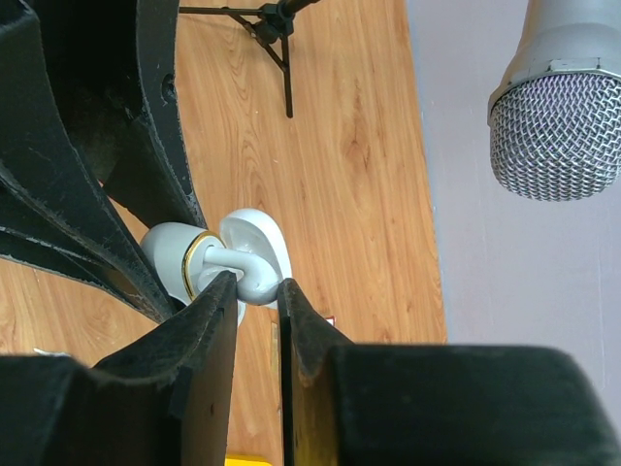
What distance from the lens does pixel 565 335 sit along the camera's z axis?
2.053ft

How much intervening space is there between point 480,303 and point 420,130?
30.1cm

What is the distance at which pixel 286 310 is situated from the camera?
106mm

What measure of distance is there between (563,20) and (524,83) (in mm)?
30

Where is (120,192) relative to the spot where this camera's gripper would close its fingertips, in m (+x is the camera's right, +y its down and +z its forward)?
(-0.055, -0.033, 0.008)

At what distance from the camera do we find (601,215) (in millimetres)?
550

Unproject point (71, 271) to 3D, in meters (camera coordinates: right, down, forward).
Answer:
(-0.086, 0.014, 0.142)

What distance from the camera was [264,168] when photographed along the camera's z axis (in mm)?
518

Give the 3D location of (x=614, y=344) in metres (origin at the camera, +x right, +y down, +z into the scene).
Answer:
(0.397, 0.146, 0.580)

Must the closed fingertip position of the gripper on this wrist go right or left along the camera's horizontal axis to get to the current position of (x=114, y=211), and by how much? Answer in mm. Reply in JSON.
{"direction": "left", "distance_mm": 39}

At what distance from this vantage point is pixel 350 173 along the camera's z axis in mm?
608

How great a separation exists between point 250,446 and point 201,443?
52.0 cm

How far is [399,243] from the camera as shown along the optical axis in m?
0.684

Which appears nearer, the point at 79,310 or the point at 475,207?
the point at 79,310

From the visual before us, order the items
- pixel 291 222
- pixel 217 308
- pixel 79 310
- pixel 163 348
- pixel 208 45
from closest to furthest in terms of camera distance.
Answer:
pixel 163 348, pixel 217 308, pixel 79 310, pixel 208 45, pixel 291 222

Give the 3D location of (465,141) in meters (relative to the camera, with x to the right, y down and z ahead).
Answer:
(0.235, -0.140, 0.658)

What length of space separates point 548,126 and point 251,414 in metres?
0.491

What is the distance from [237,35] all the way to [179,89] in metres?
0.104

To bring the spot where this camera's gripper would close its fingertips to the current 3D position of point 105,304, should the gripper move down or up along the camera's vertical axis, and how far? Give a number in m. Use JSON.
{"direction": "down", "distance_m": 0.056}

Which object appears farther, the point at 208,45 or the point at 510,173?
the point at 208,45

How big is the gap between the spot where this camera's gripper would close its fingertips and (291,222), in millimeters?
402

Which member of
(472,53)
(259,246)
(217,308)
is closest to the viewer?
(217,308)

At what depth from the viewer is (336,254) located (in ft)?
1.969

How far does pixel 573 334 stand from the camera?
0.616 metres

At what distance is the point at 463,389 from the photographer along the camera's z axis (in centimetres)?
3.3

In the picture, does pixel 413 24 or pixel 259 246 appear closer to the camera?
pixel 259 246

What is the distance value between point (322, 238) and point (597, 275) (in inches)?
14.14
